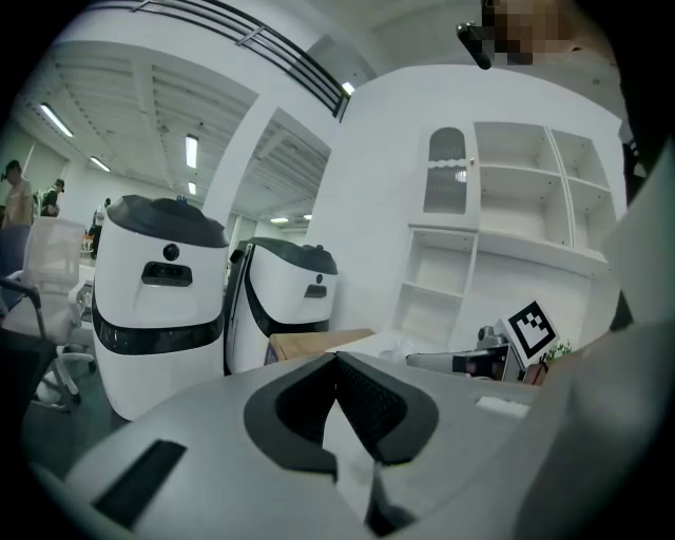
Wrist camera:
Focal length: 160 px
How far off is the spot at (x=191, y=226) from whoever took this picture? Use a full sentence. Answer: The camera is separated from the spot at (x=191, y=226) by 1.4 ft.
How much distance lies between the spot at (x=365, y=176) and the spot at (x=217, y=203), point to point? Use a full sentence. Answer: The distance from the spot at (x=365, y=176) to the spot at (x=217, y=203) is 4.0 ft.
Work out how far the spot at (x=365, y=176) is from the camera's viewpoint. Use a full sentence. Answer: The spot at (x=365, y=176) lies at roughly 4.0 ft from the camera.
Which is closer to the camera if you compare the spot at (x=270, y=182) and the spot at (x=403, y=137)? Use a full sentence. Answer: When the spot at (x=270, y=182) and the spot at (x=403, y=137) are compared by distance to the camera, the closer is the spot at (x=403, y=137).
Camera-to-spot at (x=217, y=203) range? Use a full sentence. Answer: The estimated depth of the spot at (x=217, y=203) from the camera is 3.3 ft.
